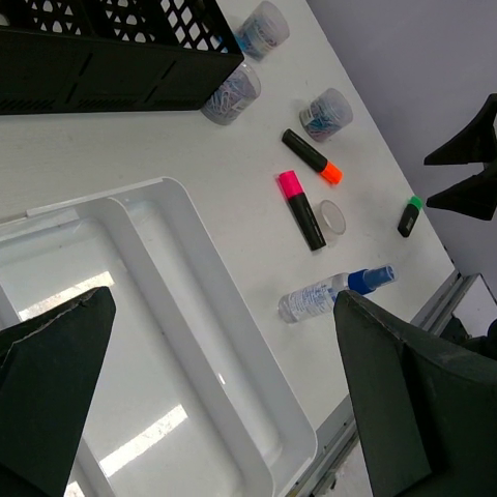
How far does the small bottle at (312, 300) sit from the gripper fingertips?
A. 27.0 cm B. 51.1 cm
A. 27.0 cm
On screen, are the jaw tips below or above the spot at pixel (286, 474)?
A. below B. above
B. above
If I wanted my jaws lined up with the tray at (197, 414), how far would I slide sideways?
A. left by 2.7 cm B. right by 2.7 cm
A. left by 2.7 cm
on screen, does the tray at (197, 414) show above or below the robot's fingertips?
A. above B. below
B. below
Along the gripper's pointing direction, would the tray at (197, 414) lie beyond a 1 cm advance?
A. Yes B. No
A. Yes
